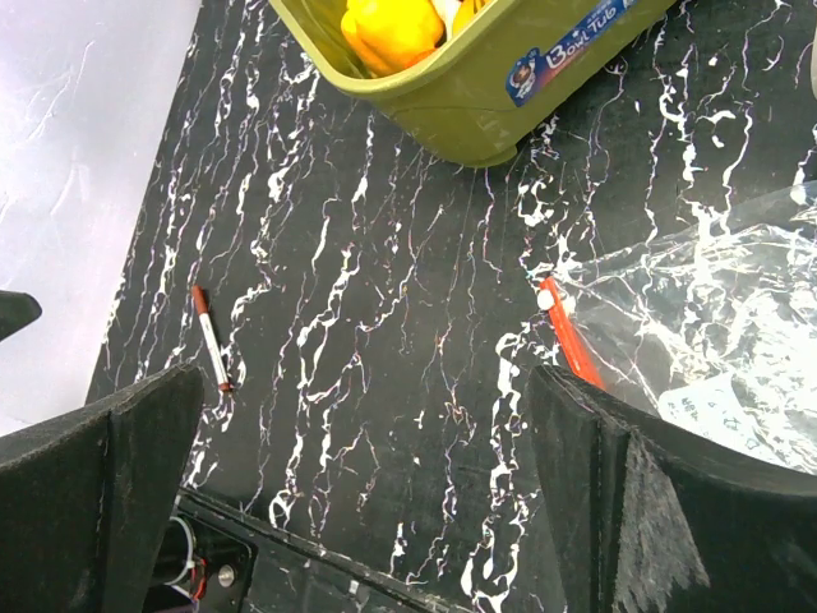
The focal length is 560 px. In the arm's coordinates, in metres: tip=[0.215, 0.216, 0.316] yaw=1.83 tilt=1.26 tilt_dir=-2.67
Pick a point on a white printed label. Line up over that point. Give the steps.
White printed label: pixel (697, 408)
Spot straight below the gripper: (608, 444)
Error right in the image ≈ 0.060 m
Error up in the image ≈ 0.020 m
Image right, in the arm's axes = (cos(yaw), sin(yaw)) = (cos(1.83), sin(1.83)) = (-0.256, 0.967)
Image up, in the arm's axes = (-sin(yaw), cos(yaw)) = (-0.967, -0.256)
Move = error right · image right + error up · image up = 0.060 · (-0.256, 0.967) + 0.020 · (-0.967, -0.256) = (-0.035, 0.053) m
New position = tip + move = (0.215, 0.216) + (-0.035, 0.053) = (0.180, 0.269) m
Length of the move = √((-0.035)² + 0.053²) = 0.064 m
Lined up to begin with (within 0.02 m)? 0.064 ≥ 0.02, so no
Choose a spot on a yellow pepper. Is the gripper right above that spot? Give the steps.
Yellow pepper: pixel (393, 28)
Spot straight below the gripper: (608, 444)
Error right in the image ≈ -0.114 m
Error up in the image ≈ 0.352 m
Image right, in the arm's axes = (cos(yaw), sin(yaw)) = (cos(1.83), sin(1.83)) = (-0.256, 0.967)
Image up, in the arm's axes = (-sin(yaw), cos(yaw)) = (-0.967, -0.256)
Move = error right · image right + error up · image up = -0.114 · (-0.256, 0.967) + 0.352 · (-0.967, -0.256) = (-0.311, -0.200) m
New position = tip + move = (0.215, 0.216) + (-0.311, -0.200) = (-0.096, 0.016) m
Length of the move = √((-0.311)² + (-0.200)²) = 0.370 m
Lined up (within 0.02 m)? 0.370 ≥ 0.02, so no
